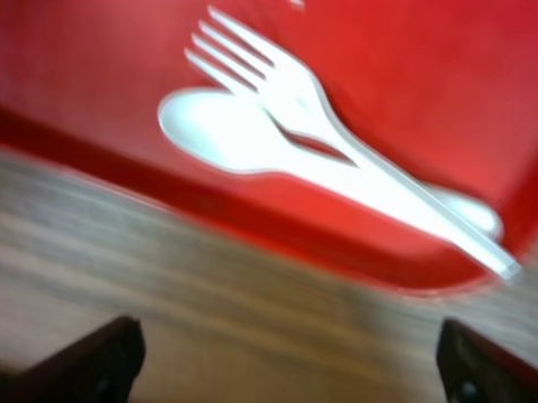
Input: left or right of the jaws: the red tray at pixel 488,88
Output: right
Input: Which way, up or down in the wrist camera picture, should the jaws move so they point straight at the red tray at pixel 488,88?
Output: up
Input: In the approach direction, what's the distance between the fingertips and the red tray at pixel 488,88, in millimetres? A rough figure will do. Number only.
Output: 85
